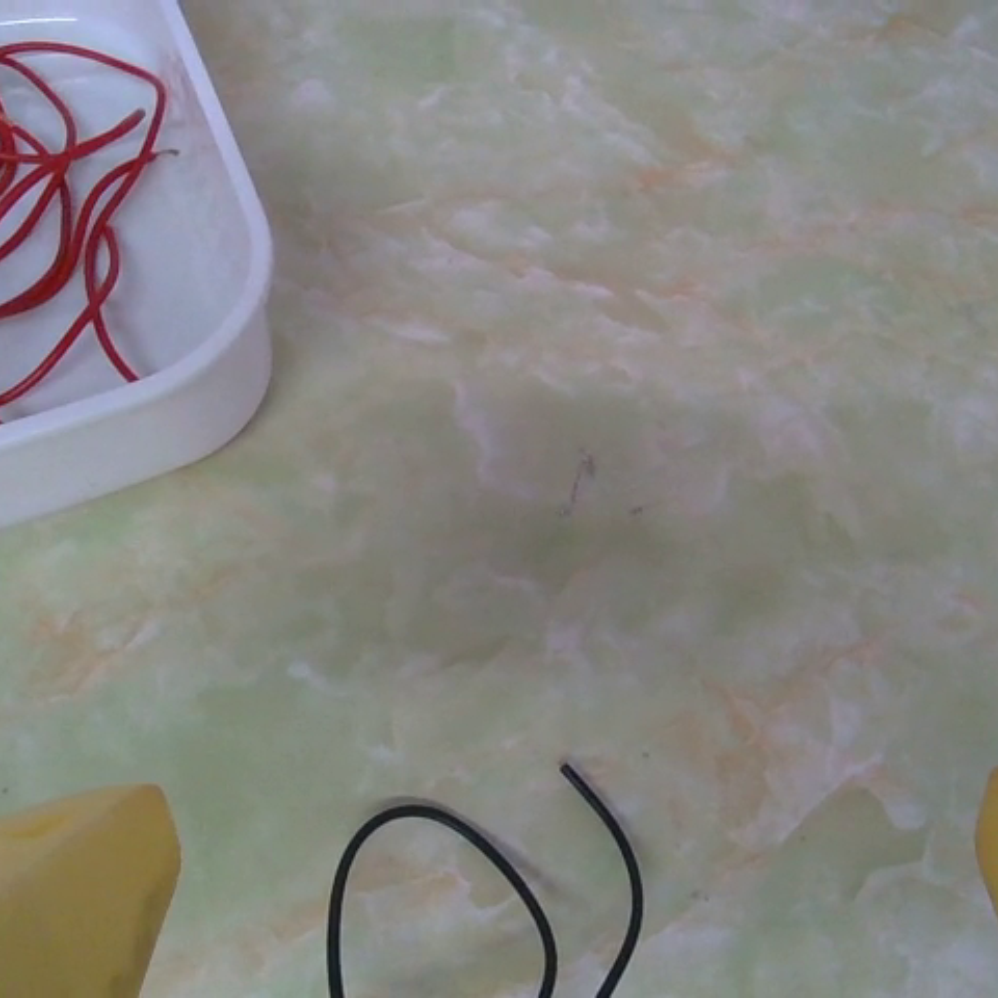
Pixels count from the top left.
| distance camera to the white oval plastic tray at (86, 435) | 20.9cm. |
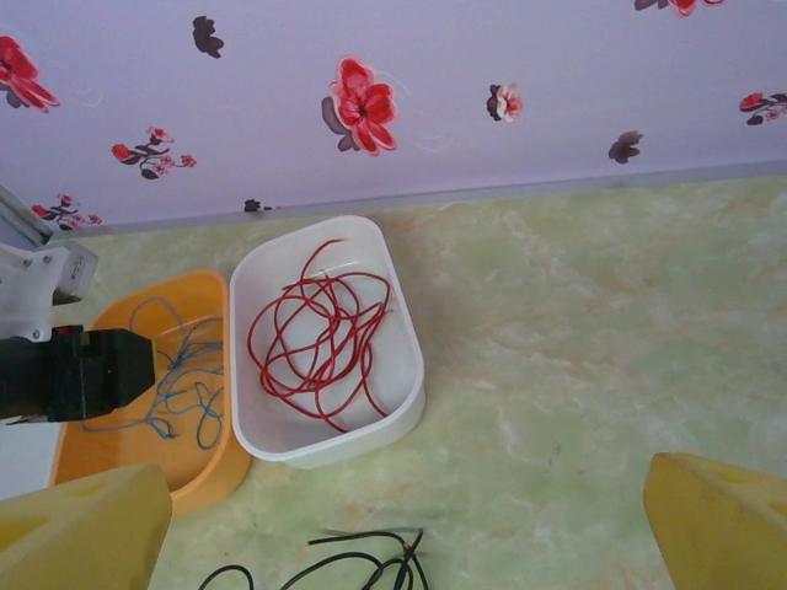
| distance camera to the orange bin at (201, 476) | 36.6cm. |
